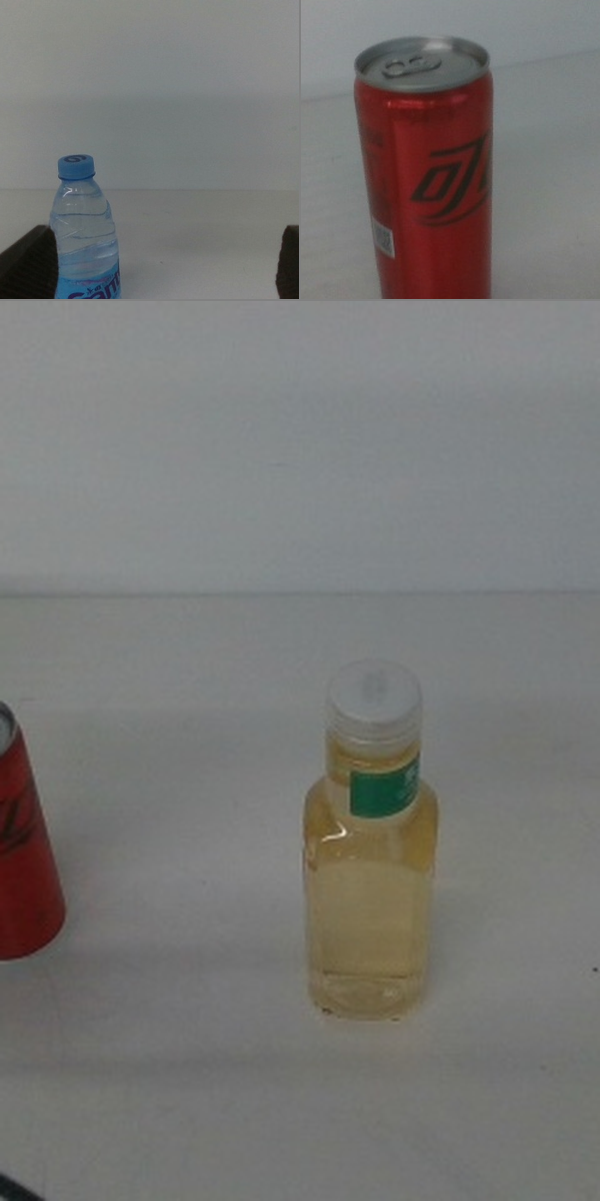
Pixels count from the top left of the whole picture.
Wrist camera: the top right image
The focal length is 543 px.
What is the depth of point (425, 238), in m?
0.221
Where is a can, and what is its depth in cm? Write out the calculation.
Location: (425, 203)
Endpoints: (368, 196), (490, 196)
Apparent span = 490 - 368 = 122 px
Physical span ≈ 5.1 cm
Depth = focal length · physical span / apparent span = 543 · 5.1 / 122 = 22.7 cm
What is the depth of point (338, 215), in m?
0.384
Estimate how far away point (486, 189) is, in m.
0.228
